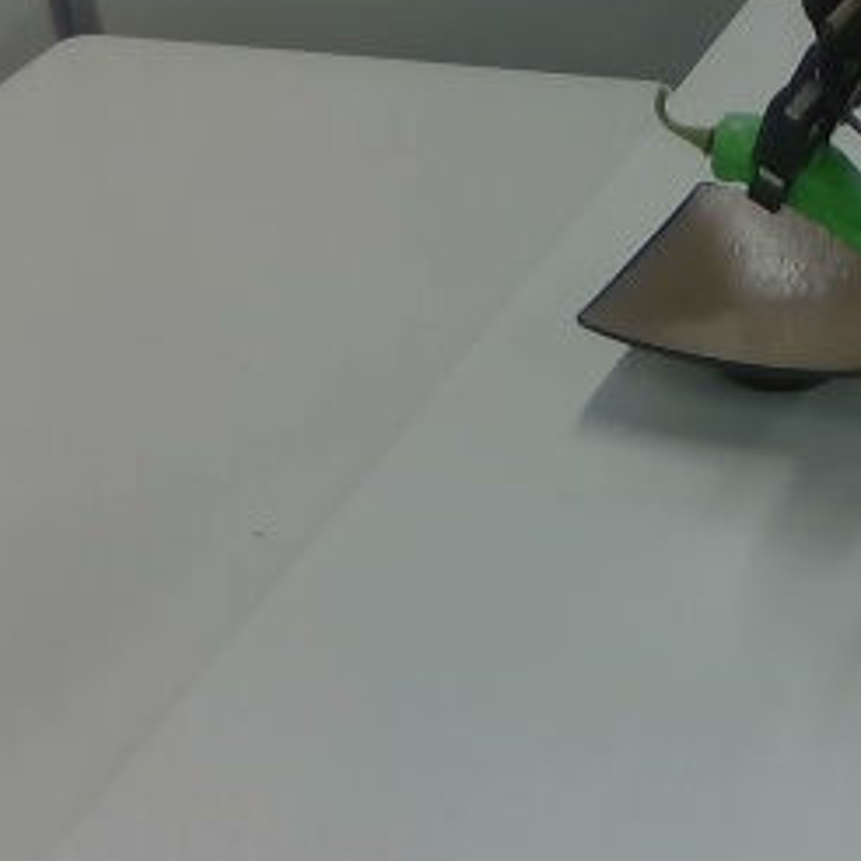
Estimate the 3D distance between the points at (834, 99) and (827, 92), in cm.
1.6
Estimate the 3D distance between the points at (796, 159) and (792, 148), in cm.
0.8
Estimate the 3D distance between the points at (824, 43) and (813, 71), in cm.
1.8
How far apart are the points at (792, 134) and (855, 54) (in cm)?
5.4
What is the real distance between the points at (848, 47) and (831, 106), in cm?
4.8
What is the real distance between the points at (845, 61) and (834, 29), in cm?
1.8
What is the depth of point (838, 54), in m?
1.14
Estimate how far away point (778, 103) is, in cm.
114.6
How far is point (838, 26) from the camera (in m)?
1.13
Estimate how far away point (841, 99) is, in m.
1.18
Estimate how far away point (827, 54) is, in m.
1.15
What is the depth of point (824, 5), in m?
1.13
